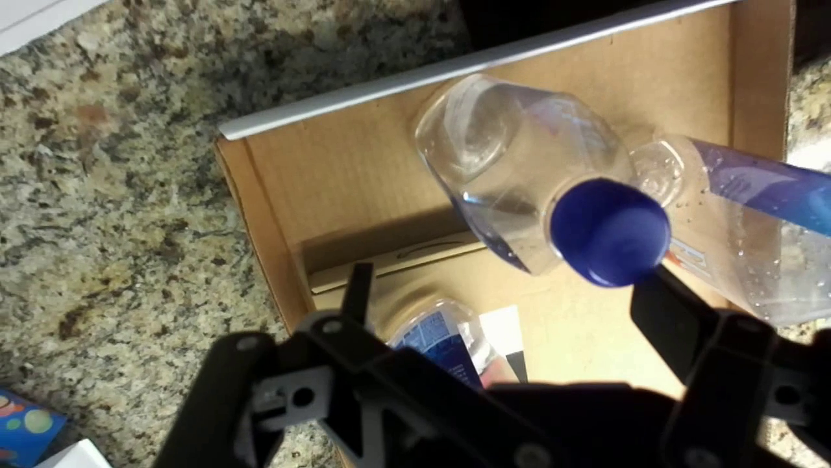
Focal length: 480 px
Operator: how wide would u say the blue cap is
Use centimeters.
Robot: 3.2
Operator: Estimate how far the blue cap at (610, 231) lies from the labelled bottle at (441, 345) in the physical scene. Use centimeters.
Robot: 14.8
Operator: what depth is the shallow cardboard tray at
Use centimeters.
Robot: 29.4
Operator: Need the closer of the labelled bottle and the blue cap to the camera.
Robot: blue cap
